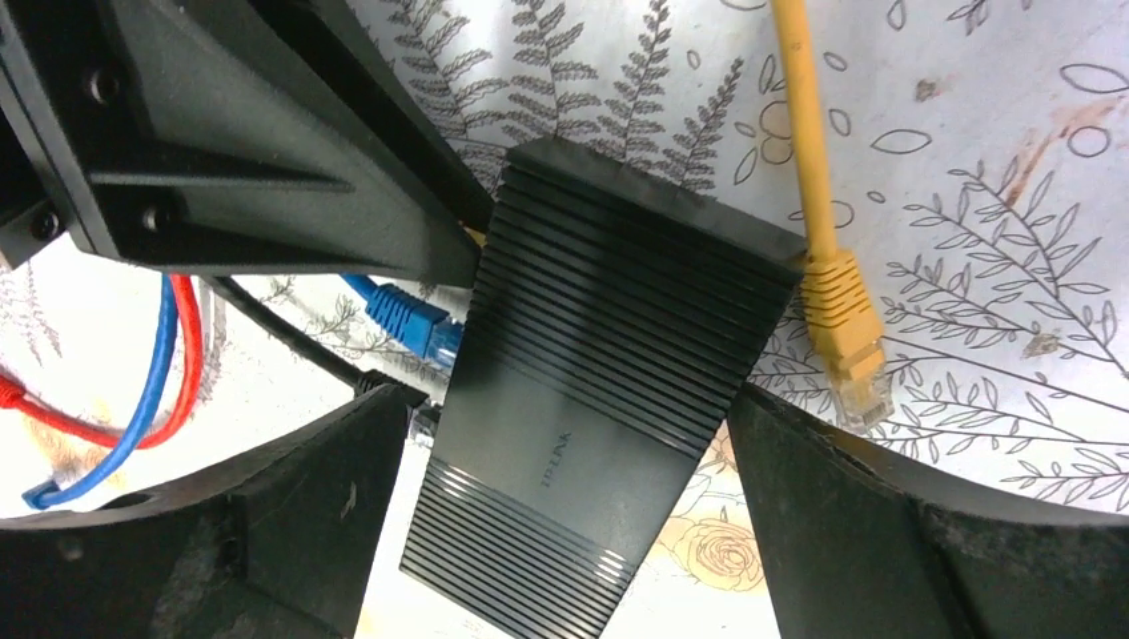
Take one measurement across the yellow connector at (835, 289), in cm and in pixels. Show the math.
True size ~ 8.4 cm
Edge pixels: (785, 81), (869, 427)
Size in the image = sqrt((869 - 785)**2 + (427 - 81)**2) = 356 px
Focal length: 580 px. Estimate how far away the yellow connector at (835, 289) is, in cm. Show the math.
Depth = focal length * true size / size in the image = 580 * 8.4 / 356 = 13.7 cm
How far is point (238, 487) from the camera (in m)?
0.081
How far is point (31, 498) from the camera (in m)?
0.291
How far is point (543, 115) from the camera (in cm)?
14.3
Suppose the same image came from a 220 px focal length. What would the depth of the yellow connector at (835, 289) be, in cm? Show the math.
Depth = focal length * true size / size in the image = 220 * 8.4 / 356 = 5.2 cm
